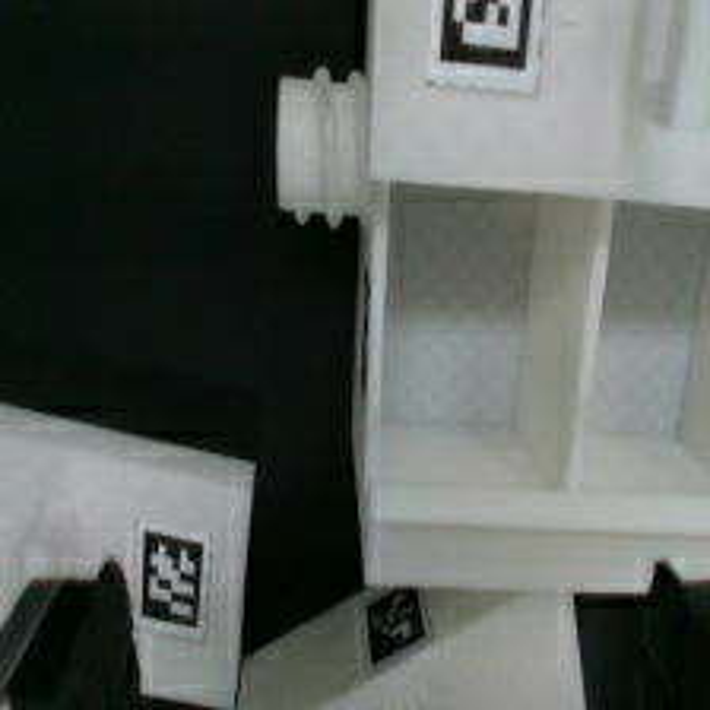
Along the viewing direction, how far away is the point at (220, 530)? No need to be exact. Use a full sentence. The z-distance from the camera to the point at (220, 530) is 17 centimeters.
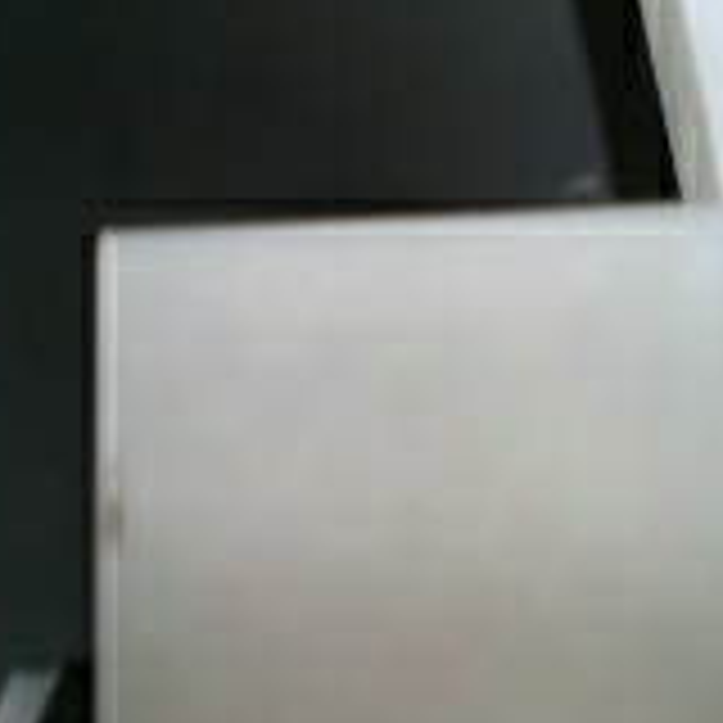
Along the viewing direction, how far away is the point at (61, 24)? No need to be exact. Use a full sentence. The z-distance from the camera to the point at (61, 24) is 23 centimeters.
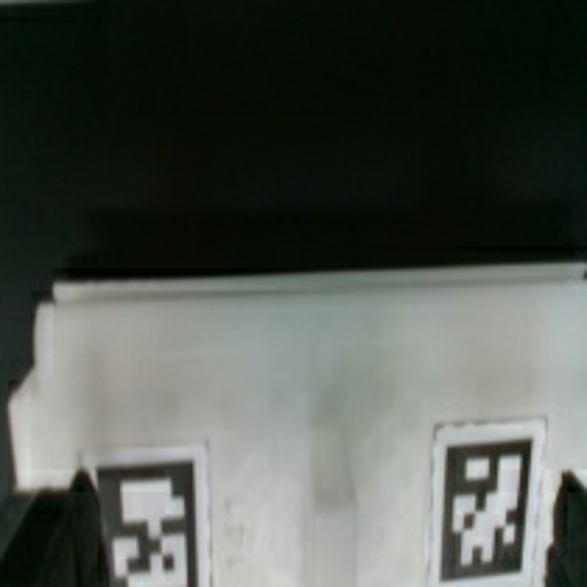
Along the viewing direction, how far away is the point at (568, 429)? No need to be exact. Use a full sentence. The z-distance from the camera to the point at (568, 429) is 10 centimeters.
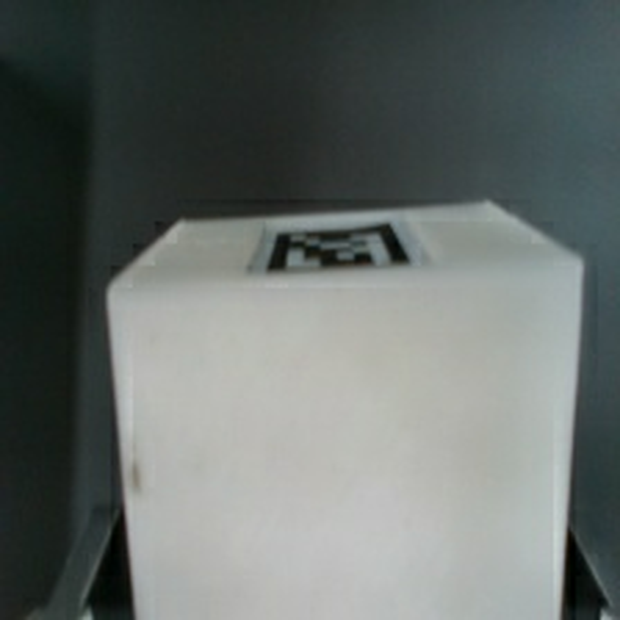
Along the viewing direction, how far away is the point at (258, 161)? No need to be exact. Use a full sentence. The z-distance from the camera to the point at (258, 161) is 14 centimeters.
